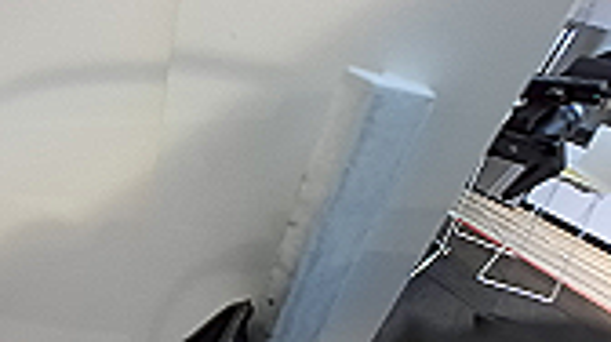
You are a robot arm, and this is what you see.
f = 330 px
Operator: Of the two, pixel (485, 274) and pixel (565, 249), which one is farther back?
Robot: Pixel (565, 249)
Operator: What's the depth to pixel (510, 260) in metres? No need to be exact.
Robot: 2.3 m
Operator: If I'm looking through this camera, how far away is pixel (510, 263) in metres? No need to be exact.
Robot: 2.3 m
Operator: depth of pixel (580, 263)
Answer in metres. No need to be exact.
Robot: 2.5 m
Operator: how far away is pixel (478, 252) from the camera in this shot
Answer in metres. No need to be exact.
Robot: 2.3 m
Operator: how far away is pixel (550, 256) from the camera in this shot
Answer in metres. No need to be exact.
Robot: 2.4 m
